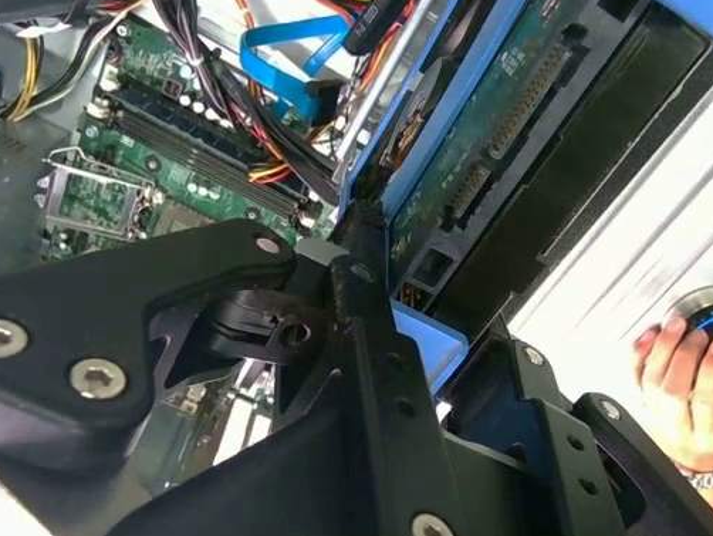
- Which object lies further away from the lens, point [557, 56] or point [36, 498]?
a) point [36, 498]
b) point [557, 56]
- b
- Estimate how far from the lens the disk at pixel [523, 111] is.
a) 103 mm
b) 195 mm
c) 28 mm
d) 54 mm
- a
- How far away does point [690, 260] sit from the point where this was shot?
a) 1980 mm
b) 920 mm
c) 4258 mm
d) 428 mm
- d
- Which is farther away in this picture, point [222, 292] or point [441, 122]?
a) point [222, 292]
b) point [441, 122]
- b
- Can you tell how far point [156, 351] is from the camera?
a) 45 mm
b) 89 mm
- b
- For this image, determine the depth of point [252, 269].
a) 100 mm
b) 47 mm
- a
